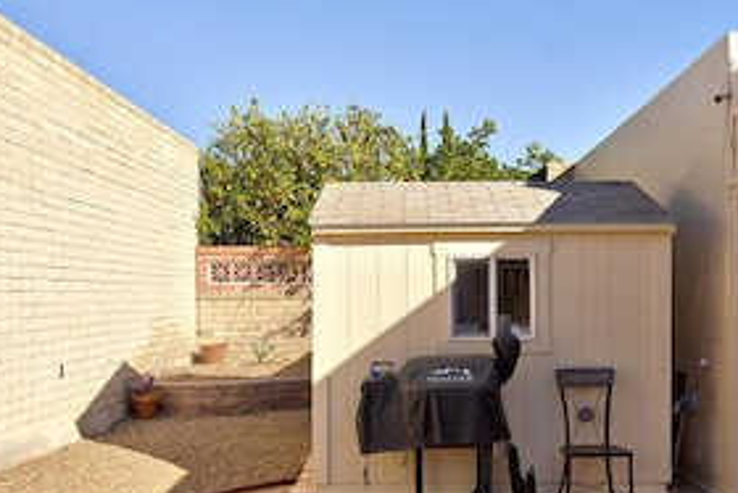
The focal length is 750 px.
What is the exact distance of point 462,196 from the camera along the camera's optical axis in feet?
23.2

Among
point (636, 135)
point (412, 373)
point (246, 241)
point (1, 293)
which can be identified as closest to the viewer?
point (412, 373)

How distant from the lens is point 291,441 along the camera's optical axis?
8698 mm

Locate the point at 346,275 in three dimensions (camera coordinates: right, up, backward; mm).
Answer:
(-176, -270, -6534)

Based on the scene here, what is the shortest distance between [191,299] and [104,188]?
3.78 m

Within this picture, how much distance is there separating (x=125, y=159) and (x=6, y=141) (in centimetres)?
296

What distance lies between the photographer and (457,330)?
650 cm

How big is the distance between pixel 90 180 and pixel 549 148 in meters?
22.2

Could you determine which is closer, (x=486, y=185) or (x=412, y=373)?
(x=412, y=373)

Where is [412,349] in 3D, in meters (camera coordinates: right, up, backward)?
(0.39, -0.91, -6.47)

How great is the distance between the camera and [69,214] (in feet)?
29.2

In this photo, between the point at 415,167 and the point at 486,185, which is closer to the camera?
the point at 486,185

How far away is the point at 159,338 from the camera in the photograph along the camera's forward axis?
38.2ft

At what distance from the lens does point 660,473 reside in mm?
6236

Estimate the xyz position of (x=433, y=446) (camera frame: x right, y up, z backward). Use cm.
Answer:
(52, -159, -578)

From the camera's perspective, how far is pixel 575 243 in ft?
21.0

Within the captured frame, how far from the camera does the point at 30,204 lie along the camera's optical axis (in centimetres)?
806

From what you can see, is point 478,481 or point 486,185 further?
point 486,185

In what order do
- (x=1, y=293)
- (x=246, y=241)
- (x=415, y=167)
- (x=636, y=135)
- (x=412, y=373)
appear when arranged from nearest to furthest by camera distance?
1. (x=412, y=373)
2. (x=1, y=293)
3. (x=636, y=135)
4. (x=246, y=241)
5. (x=415, y=167)

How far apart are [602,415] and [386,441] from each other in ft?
6.30

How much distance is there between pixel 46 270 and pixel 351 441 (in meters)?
4.07

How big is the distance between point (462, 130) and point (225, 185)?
31.8 ft

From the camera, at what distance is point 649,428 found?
6274 mm
